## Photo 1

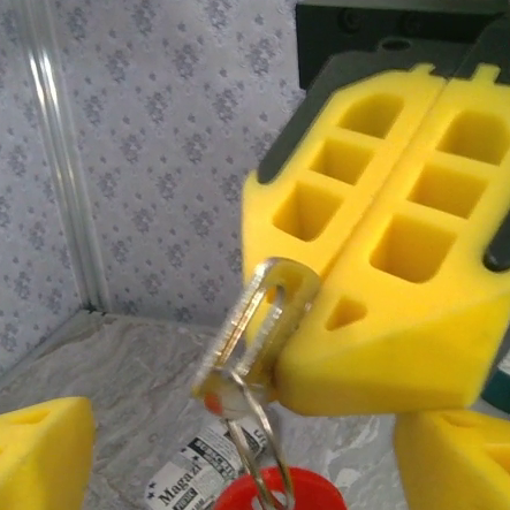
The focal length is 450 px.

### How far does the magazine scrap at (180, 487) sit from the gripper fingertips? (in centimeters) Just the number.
41.7

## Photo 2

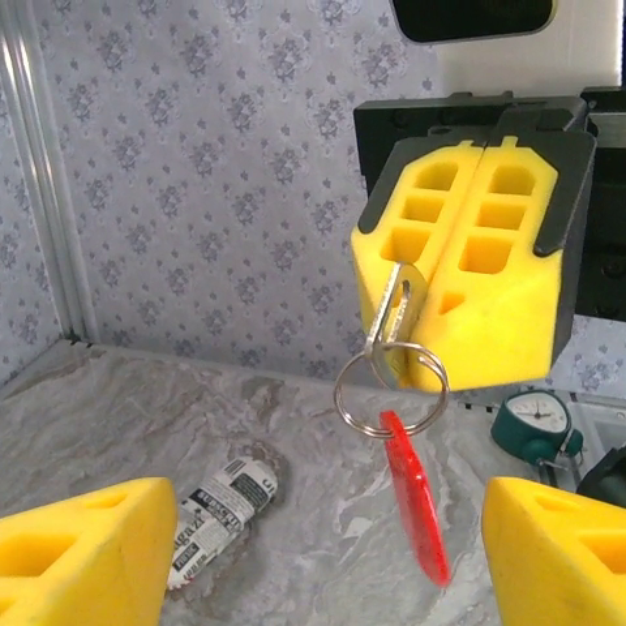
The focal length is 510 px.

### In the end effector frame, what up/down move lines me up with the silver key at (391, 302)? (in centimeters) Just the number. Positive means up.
2.8

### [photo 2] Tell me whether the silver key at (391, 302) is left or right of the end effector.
right

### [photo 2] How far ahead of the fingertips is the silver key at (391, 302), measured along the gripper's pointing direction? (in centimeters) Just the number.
2.8

